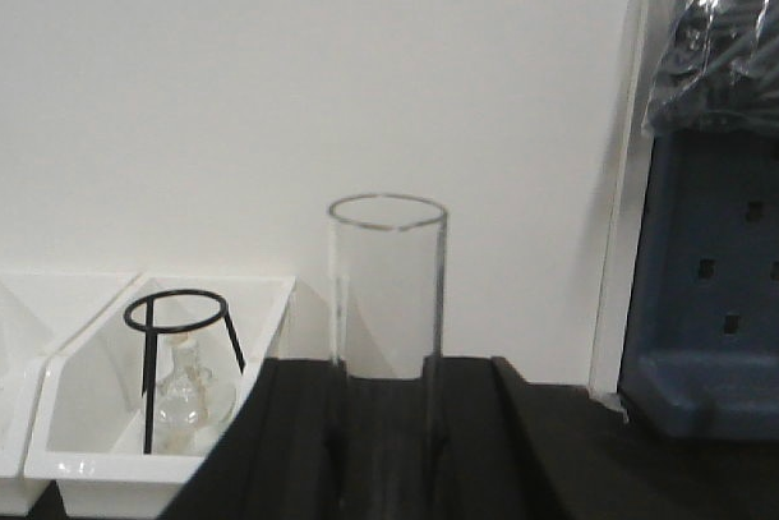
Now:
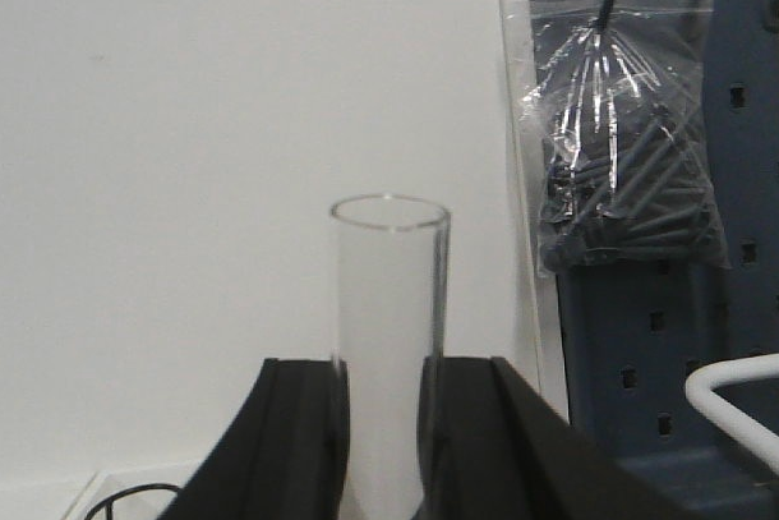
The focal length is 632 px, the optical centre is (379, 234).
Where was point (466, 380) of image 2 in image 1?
on the gripper
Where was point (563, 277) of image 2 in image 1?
[664, 144]
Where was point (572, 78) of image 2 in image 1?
out of view
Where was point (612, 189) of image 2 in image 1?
[754, 42]
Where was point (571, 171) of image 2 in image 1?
[711, 13]
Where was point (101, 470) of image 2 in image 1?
[143, 270]
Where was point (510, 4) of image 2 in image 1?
out of view
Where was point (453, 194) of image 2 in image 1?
[557, 33]
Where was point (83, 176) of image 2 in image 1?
out of view
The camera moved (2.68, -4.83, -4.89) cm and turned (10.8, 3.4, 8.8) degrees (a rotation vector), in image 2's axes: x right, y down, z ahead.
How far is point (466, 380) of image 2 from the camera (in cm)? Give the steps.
Same point in image 1: it moves with the camera, so can't triangulate
Depth ~ 10.6 cm
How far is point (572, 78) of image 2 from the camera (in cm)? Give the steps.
Same point in image 1: out of view, so can't triangulate
Depth ~ 60.9 cm
